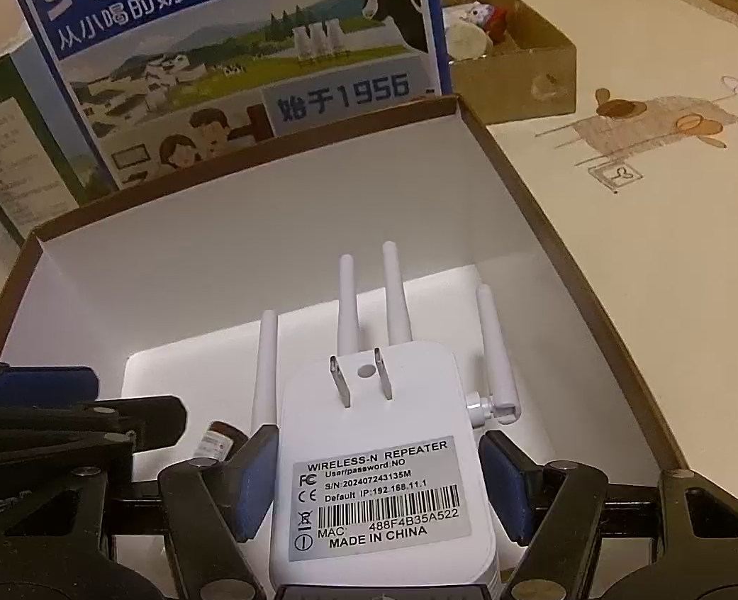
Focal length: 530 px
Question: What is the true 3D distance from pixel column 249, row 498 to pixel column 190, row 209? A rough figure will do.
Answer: 8 inches

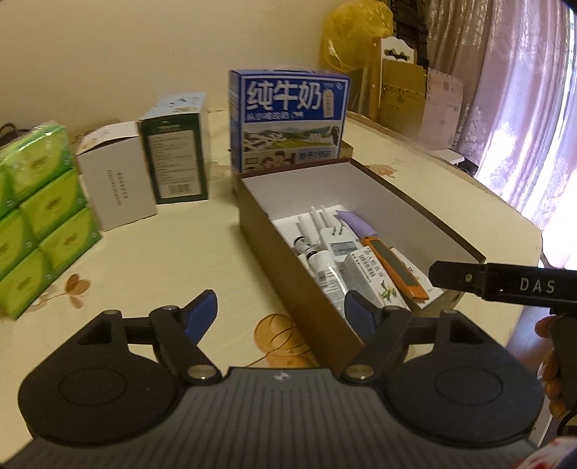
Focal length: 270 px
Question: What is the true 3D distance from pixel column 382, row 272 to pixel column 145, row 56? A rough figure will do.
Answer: 46 inches

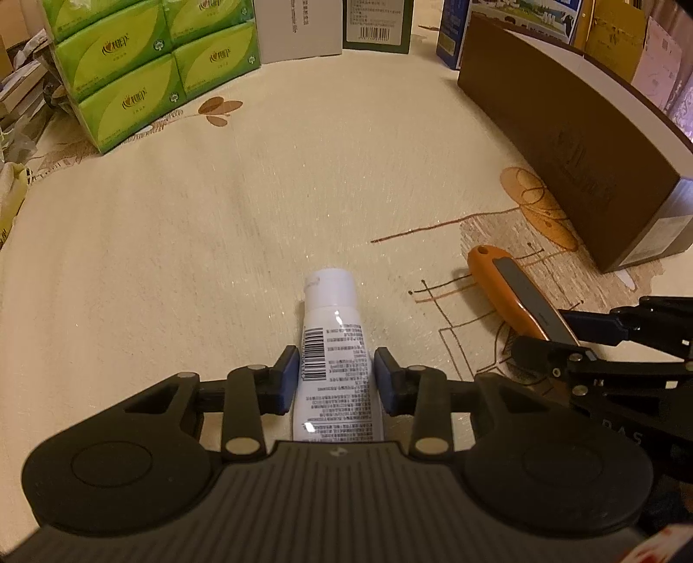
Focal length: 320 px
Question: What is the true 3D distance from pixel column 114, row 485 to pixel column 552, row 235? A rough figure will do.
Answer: 12 inches

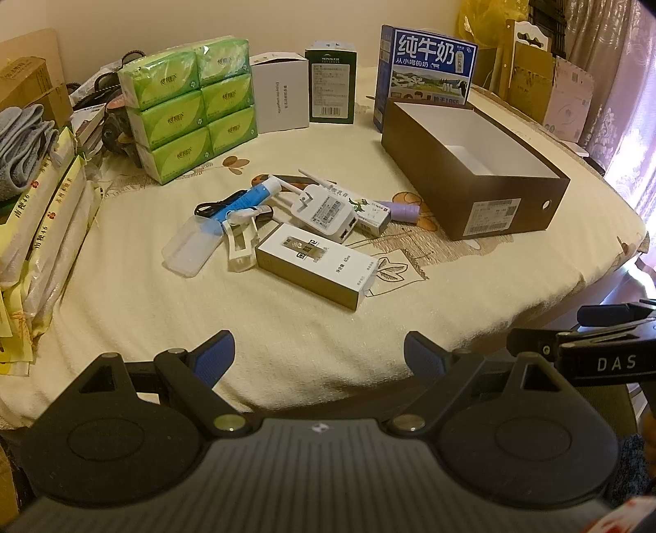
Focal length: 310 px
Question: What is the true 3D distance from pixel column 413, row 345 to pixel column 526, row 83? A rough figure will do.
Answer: 59 inches

